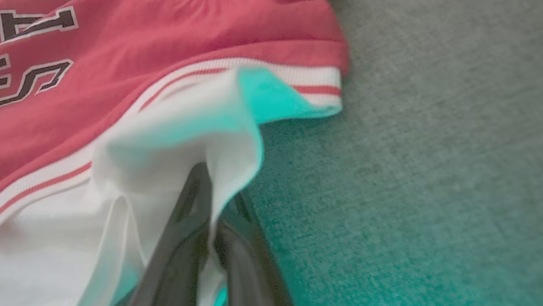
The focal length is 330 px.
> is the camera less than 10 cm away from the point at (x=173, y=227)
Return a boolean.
True
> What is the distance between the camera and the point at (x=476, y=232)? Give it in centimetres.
Around 8.9 cm
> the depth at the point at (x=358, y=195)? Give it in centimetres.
Around 10.0 cm
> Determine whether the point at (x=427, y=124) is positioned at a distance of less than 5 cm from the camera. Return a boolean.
False
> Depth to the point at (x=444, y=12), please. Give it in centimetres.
Around 11.9 cm
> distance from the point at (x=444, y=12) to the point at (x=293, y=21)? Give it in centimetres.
Around 4.9 cm
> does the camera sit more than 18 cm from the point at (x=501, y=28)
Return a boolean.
False
